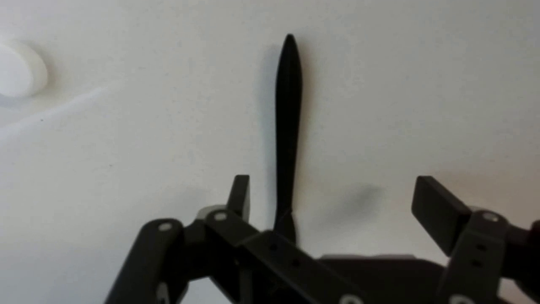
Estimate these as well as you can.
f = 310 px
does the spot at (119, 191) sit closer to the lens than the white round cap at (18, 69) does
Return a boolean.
False
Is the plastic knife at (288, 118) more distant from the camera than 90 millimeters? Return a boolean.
True
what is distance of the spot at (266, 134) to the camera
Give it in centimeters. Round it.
17
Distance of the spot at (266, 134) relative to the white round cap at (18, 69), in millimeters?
129
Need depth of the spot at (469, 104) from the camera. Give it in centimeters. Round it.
15
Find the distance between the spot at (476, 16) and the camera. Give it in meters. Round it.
0.14
